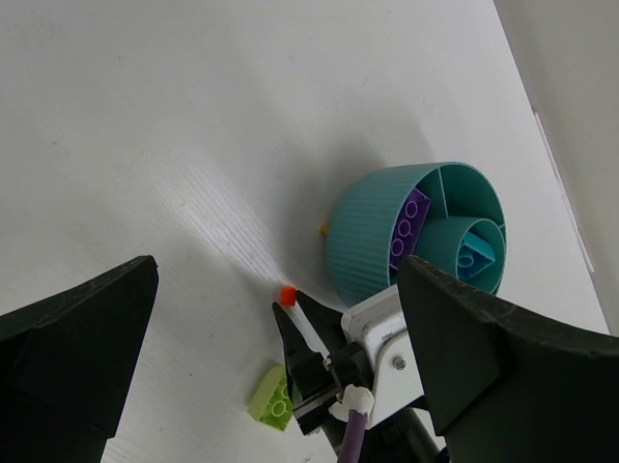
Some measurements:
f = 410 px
Is the lime green brick found on the right side of the jaws from the camera's view?

no

how far ahead along the gripper direction is the lime green brick

approx. 0.3 inches

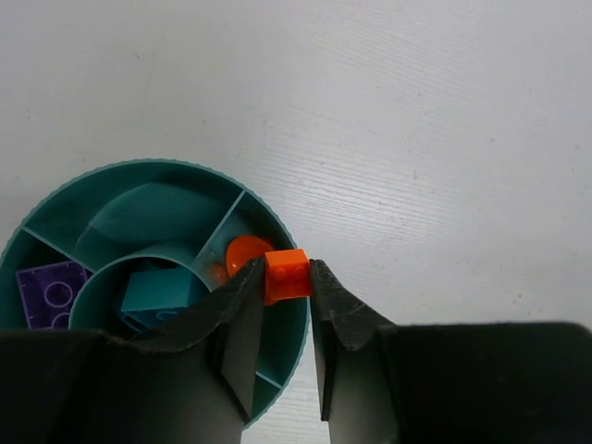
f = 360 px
Is the purple plastic brick found on the right side of the jaws from the camera's view?

no

how far ahead along the gripper direction is the purple plastic brick

approx. 0.3 inches

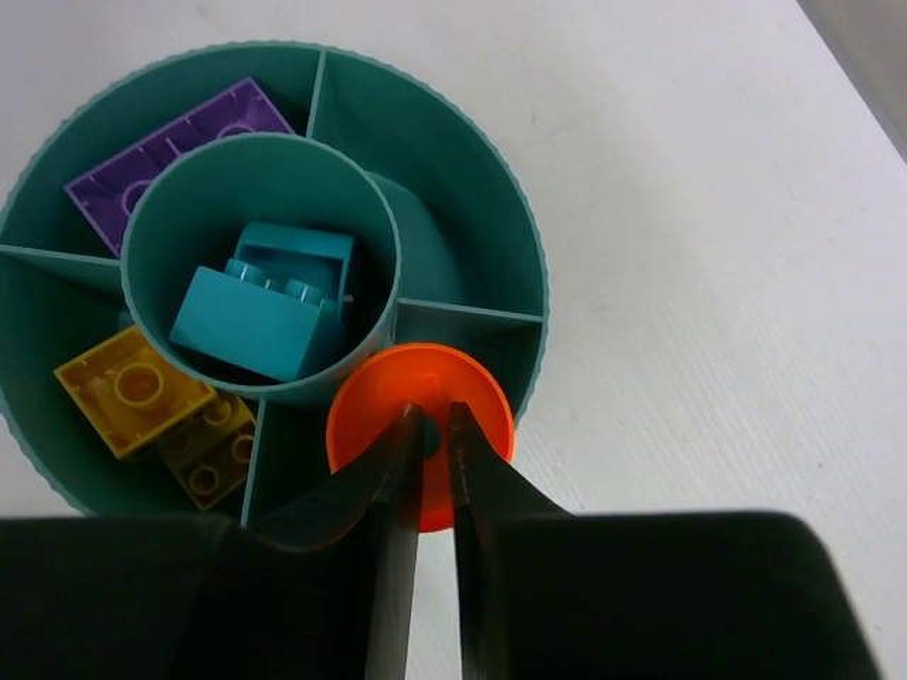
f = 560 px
Is the purple brick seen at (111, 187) found on the right side of the jaws from the camera's view?

no

how far ahead along the gripper direction is the purple brick

approx. 2.3 inches

